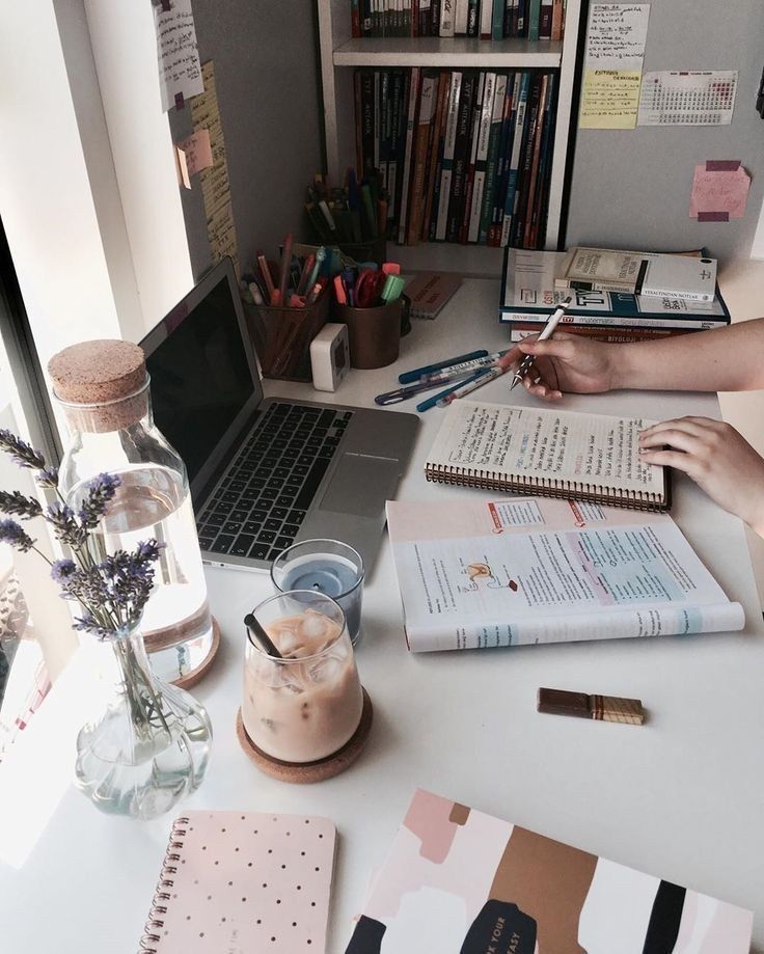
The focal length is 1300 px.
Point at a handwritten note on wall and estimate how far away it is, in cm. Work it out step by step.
Pixel: (216, 172)
Endpoints: (206, 62), (237, 274)
Size in pixels = √((237 − 206)² + (274 − 62)²) = 214 px
Physical size ≈ 19.6 cm
Distance = focal length × physical size / size in pixels = 1300 × 19.6 / 214 = 119.1 cm
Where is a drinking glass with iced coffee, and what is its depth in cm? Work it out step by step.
Pixel: (301, 679)
Endpoints: (301, 590), (301, 762)
Size in pixels = 762 − 590 = 172 px
Physical size ≈ 11.2 cm
Distance = focal length × physical size / size in pixels = 1300 × 11.2 / 172 = 84.7 cm
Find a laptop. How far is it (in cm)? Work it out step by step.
Pixel: (265, 439)
Endpoints: (159, 324), (374, 561)
Size in pixels = √((374 − 159)² + (561 − 324)²) = 320 px
Physical size ≈ 26.8 cm
Distance = focal length × physical size / size in pixels = 1300 × 26.8 / 320 = 108.9 cm
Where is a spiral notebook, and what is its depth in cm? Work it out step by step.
Pixel: (547, 455)
Endpoints: (437, 438), (667, 473)
Size in pixels = √((667 − 437)² + (473 − 438)²) = 233 px
Physical size ≈ 19.5 cm
Distance = focal length × physical size / size in pixels = 1300 × 19.5 / 233 = 108.8 cm
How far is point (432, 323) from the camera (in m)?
1.38
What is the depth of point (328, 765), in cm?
84.9
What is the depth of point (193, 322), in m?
1.07
